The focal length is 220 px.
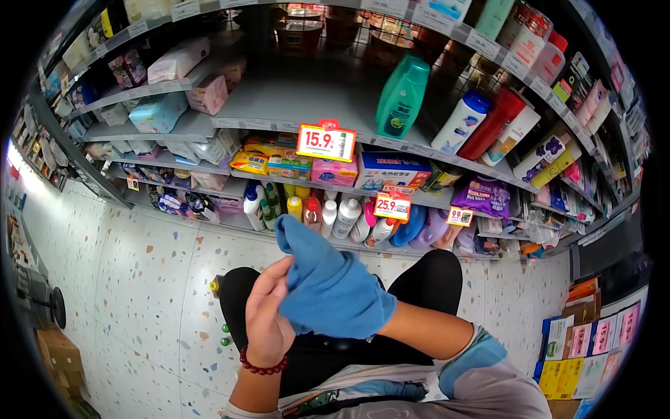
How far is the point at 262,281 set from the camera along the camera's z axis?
0.243 metres

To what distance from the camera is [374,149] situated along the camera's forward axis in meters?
0.501

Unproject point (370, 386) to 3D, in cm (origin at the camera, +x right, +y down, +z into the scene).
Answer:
(8.0, 37.1, 32.7)

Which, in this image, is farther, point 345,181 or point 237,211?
point 237,211

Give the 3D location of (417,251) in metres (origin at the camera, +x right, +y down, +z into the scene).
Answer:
(0.378, 0.193, 0.881)

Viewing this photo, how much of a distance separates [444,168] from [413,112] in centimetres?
24.8

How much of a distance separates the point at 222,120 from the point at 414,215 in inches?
26.32

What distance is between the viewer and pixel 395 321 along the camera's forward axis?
25.9cm

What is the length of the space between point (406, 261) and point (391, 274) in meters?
0.112

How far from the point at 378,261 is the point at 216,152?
802mm

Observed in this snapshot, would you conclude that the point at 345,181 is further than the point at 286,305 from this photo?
Yes

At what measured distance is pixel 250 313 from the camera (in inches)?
9.08

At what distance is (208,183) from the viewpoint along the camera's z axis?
614 mm

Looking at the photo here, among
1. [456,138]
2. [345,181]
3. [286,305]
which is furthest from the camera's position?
[345,181]

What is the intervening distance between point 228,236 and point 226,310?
602mm

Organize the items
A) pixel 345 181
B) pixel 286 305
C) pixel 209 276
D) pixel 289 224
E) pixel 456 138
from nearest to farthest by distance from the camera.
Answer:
pixel 286 305 → pixel 289 224 → pixel 456 138 → pixel 345 181 → pixel 209 276

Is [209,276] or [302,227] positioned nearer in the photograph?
[302,227]

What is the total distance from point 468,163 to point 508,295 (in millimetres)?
1216

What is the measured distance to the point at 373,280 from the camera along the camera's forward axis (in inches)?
10.70

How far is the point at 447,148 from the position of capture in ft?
1.223

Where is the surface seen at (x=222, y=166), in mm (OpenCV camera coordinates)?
(-298, -111, 525)

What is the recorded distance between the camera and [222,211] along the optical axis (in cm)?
83.0

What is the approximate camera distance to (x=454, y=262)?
1.498 feet
